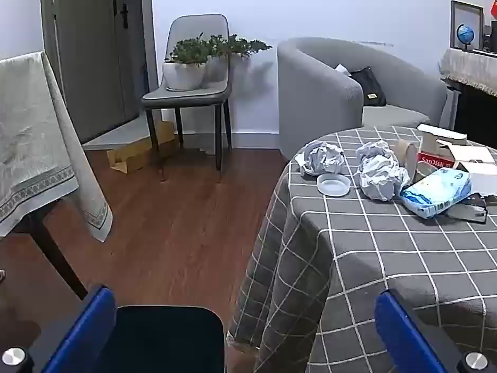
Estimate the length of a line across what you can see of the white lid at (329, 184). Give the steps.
Actual size ≈ 4.3 cm
Endpoints: (316, 184), (351, 186)
Size in the image = sqrt((351 - 316)^2 + (186 - 184)^2) = 35 px
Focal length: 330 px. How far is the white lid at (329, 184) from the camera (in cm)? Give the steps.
Depth = focal length * actual size / size in the image = 330 * 4.3 / 35 = 40.5 cm
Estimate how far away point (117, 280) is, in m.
1.003
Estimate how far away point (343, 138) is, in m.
0.545
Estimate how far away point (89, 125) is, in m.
2.415
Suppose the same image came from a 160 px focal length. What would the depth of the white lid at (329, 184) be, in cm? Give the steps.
Depth = focal length * actual size / size in the image = 160 * 4.3 / 35 = 19.7 cm
